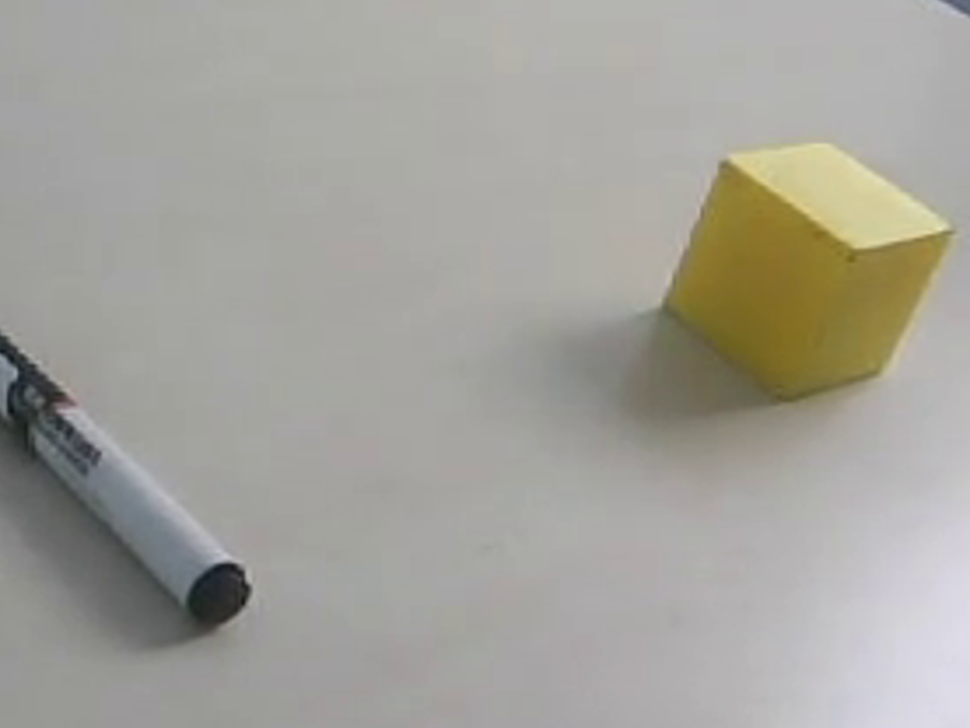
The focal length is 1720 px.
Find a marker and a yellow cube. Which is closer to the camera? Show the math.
Marker: pixel (180, 554), depth ≈ 39.6 cm
Yellow cube: pixel (810, 260), depth ≈ 54.9 cm
Compare the depths: 39.6 < 54.9
Closer: marker
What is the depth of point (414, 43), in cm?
72.5
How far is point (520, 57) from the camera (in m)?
0.751
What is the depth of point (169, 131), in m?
0.593
